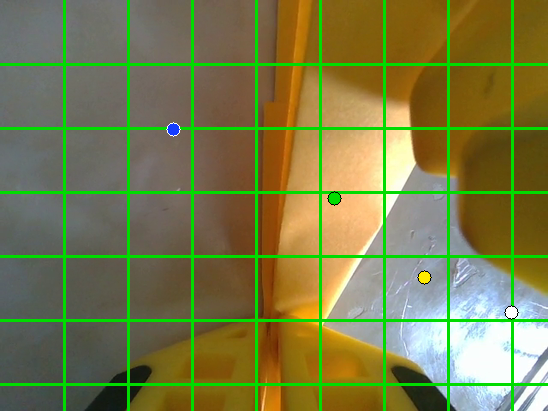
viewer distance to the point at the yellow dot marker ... 5.1 inches.
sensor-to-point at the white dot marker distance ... 6.9 inches.
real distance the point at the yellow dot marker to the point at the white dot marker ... 3.4 inches.
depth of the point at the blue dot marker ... 2.8 inches.
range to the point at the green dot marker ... 3.6 inches.
